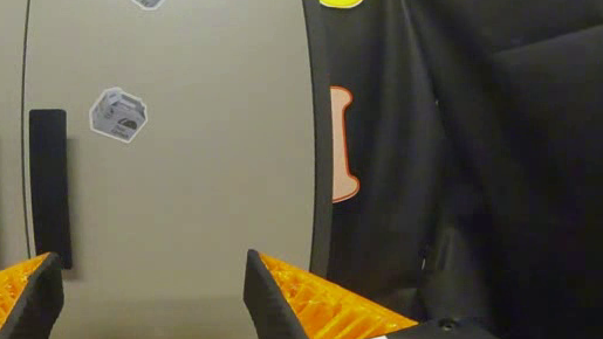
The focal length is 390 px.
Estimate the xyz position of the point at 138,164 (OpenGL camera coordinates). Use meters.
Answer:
(-0.119, 0.002, -0.260)

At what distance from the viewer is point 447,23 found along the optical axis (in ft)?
2.193

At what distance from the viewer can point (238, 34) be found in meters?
0.271

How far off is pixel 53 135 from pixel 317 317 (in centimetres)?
22.3

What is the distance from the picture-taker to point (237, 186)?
28.4cm

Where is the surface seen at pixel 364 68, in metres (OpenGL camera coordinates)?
(0.143, 0.230, -0.772)

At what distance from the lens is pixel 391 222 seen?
2.549 feet

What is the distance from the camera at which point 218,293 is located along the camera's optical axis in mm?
293

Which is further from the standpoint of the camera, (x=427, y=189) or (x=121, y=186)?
(x=427, y=189)

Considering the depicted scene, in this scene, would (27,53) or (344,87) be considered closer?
(27,53)

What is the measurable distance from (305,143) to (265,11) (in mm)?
122

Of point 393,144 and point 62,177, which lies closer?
point 62,177

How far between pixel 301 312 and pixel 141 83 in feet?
0.725

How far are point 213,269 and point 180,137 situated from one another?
123 millimetres

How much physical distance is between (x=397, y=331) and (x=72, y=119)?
0.263 metres

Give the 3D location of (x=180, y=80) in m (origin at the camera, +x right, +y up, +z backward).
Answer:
(-0.088, 0.076, -0.262)

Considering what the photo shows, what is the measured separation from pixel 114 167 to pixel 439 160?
0.664 m

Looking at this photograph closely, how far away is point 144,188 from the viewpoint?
0.865 ft

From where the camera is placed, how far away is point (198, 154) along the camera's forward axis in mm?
272

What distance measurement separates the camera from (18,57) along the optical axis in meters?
0.220

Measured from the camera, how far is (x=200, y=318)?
11.52 inches
